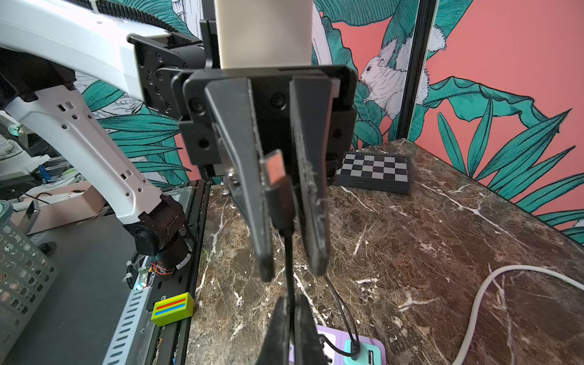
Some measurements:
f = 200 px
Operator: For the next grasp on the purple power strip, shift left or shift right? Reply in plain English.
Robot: Hmm, right.
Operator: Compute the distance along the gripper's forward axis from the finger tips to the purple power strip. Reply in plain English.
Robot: The purple power strip is 10.6 cm ahead.
